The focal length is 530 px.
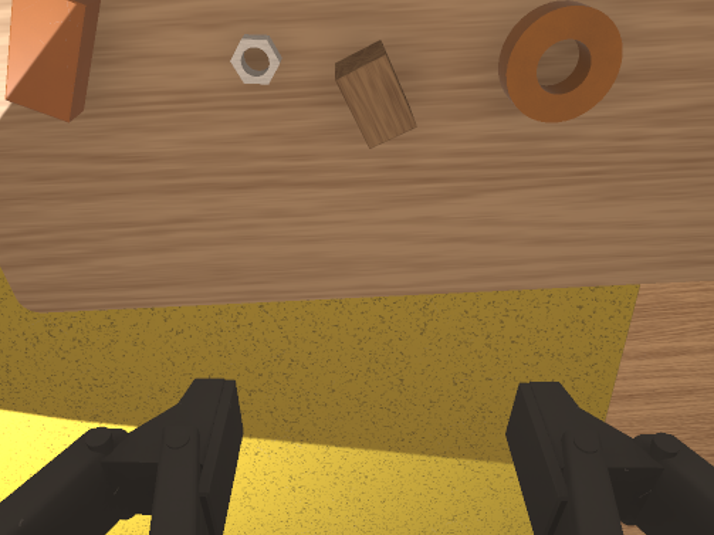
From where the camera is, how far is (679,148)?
0.369 metres

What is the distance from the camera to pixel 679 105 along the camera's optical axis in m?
0.351

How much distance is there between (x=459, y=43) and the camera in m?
0.323

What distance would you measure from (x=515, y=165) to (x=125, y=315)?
32.9cm

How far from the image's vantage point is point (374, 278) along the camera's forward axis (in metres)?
0.424

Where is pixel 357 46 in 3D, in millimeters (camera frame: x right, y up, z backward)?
(0, 136, -322)

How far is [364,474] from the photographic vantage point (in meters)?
0.573

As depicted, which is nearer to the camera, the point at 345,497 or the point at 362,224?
the point at 362,224

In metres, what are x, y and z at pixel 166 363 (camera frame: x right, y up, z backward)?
(-0.169, -0.086, -0.471)

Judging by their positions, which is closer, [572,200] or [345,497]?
[572,200]

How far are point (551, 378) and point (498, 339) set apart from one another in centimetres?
7.4

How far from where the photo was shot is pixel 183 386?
488mm

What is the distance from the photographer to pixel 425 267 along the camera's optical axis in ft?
1.374

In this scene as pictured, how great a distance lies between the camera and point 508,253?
16.29 inches

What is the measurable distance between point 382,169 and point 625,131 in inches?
6.49

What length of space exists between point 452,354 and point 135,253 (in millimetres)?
278
